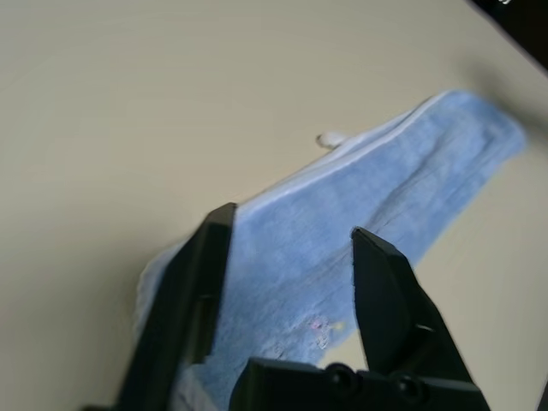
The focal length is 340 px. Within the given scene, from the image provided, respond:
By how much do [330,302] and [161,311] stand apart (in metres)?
0.143

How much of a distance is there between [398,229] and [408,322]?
0.180 meters

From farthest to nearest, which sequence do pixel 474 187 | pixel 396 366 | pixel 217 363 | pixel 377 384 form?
pixel 474 187
pixel 217 363
pixel 396 366
pixel 377 384

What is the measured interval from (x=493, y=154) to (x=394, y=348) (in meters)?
0.340

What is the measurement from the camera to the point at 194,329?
0.243ft

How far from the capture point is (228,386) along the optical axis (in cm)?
16.2

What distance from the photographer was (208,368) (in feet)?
0.535

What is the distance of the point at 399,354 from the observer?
0.282ft

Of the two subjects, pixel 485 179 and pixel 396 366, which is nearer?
pixel 396 366

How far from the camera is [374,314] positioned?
0.331 feet

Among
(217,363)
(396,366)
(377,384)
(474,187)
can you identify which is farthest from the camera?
(474,187)

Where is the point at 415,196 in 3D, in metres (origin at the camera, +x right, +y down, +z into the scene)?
(0.116, -0.009, 0.276)

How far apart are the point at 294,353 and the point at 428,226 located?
157 millimetres

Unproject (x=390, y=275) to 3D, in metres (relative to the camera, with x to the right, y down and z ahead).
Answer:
(0.034, 0.020, 0.098)

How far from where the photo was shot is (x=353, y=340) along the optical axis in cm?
19.8

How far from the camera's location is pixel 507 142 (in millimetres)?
366

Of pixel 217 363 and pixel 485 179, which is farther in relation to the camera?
pixel 485 179

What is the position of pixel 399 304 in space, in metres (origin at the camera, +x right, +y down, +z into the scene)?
(0.033, 0.026, 0.090)

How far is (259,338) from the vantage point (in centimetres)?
17.8

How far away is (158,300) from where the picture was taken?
7.7cm

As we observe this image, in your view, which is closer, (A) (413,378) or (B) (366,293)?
(A) (413,378)
